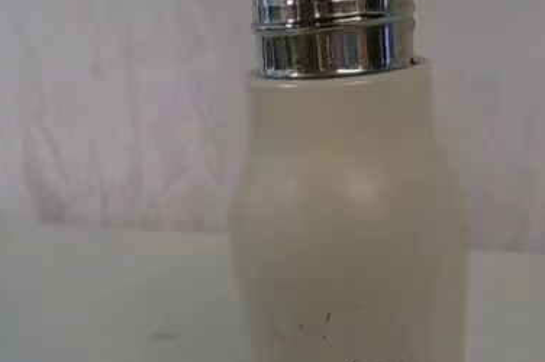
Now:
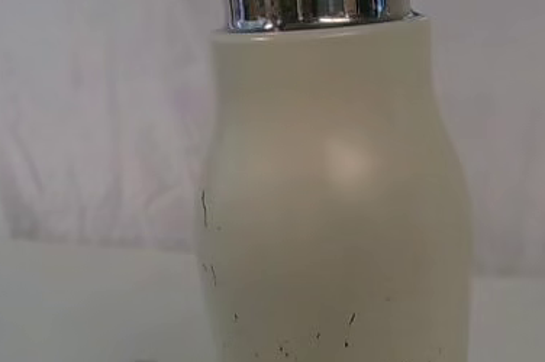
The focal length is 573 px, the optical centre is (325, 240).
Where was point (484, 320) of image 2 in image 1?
[487, 295]
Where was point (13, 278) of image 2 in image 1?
[42, 261]
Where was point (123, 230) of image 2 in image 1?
[144, 214]
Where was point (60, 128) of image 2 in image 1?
[81, 116]
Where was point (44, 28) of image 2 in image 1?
[63, 20]
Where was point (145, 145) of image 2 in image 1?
[163, 131]
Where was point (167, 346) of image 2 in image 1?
[187, 322]
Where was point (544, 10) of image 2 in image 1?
out of view
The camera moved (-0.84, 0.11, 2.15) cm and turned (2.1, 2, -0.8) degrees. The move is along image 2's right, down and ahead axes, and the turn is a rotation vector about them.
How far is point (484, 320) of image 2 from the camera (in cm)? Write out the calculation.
Match in image 1: (487, 295)
Lens distortion: small
Corrected for the turn = (487, 295) rotated by (-2.1, -2, 0.8) degrees = (465, 318)
Shift in x = 465 - 484 = -19 px
Pixels from centre = 465 - 325 = 140 px
Depth = (focal length * move right - pixels from centre * move ahead) / shift = (573 * (-0.84) - 140 * 2.15) / (-19) = (-481.32 - 301) / (-19) = -782.32 / (-19) = 41.2 cm
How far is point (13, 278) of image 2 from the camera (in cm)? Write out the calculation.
Match in image 1: (42, 261)
Lens distortion: small
Corrected for the turn = (42, 261) rotated by (-2.1, -2, 0.8) degrees = (16, 278)
Shift in x = 16 - 13 = 3 px, too small to triangulate
Depth by eye: about 53.3 cm
